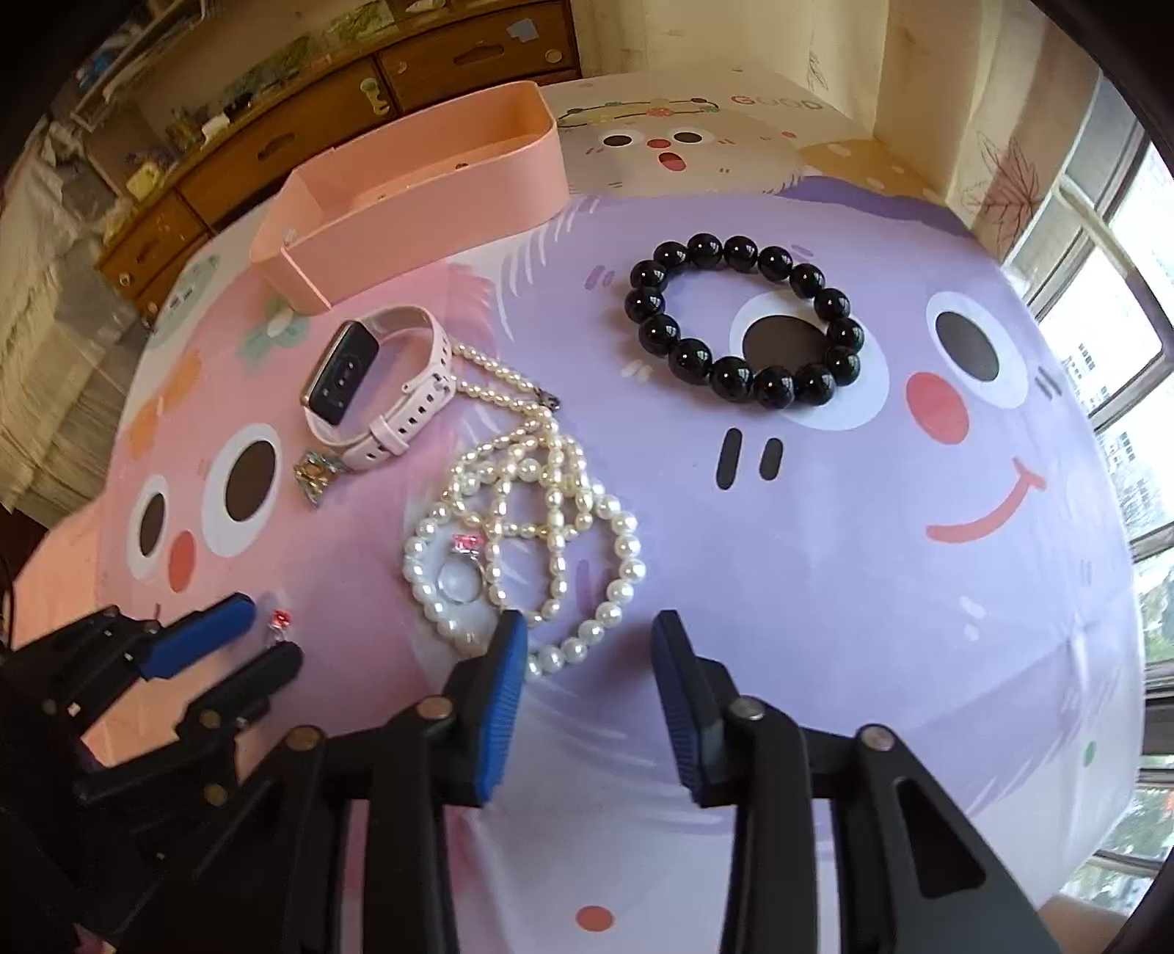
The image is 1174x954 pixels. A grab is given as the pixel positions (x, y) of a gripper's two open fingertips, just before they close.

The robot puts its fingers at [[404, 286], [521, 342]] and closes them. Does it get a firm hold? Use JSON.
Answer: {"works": false, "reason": "slips"}

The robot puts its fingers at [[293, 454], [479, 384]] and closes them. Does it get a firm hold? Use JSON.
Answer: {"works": true}

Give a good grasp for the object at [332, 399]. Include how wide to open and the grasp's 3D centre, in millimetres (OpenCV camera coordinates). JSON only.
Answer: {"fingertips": [[309, 439], [479, 360]], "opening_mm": 82, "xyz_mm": [-80, -42, 162]}

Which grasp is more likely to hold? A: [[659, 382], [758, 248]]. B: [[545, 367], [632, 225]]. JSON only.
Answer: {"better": "A", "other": "misses"}

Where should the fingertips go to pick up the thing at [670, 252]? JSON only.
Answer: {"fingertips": [[605, 288], [698, 307]]}

